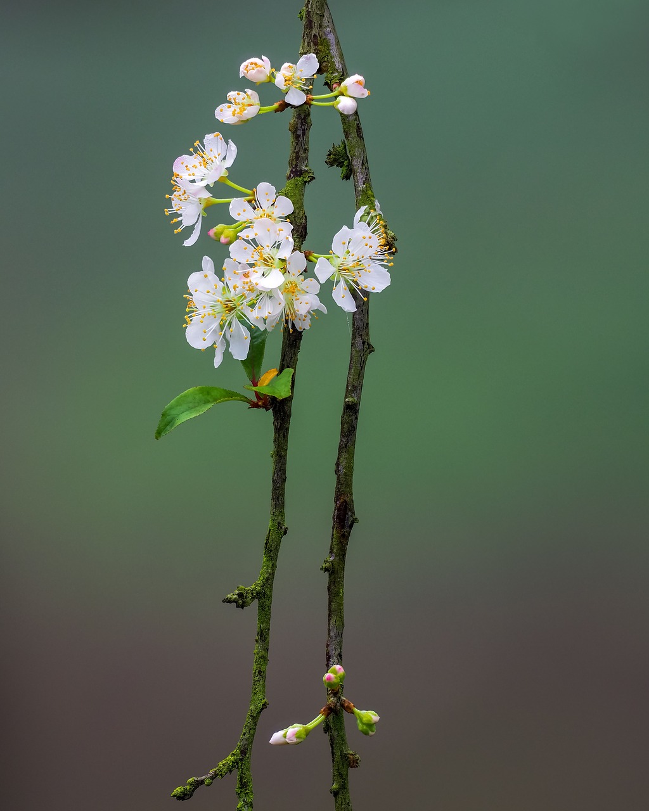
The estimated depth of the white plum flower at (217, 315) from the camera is 27.8 centimetres.
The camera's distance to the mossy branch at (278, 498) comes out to 27.5 centimetres.
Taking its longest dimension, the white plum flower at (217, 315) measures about 2.5 centimetres.
